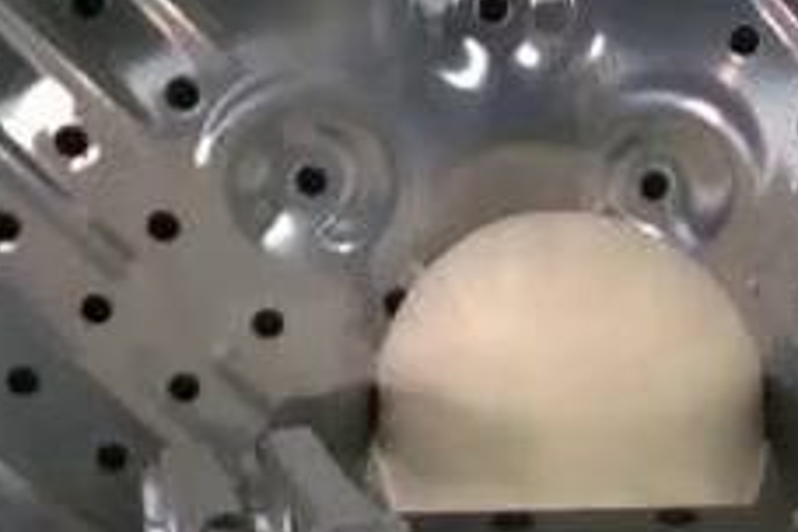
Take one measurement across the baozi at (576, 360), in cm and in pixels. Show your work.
Real span ≈ 7.9 cm
Edge pixels: (374, 363), (759, 358)
Span in the image = sqrt((759 - 374)^2 + (363 - 358)^2) = 385 px
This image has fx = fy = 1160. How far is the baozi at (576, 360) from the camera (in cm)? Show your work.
Distance from the camera = focal length * real span / span in the image = 1160 * 7.9 / 385 = 23.8 cm
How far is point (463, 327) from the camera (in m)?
0.23
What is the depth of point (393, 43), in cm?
23.1
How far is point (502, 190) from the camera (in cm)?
24.0
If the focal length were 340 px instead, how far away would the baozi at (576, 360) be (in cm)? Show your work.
Distance from the camera = focal length * real span / span in the image = 340 * 7.9 / 385 = 7.0 cm
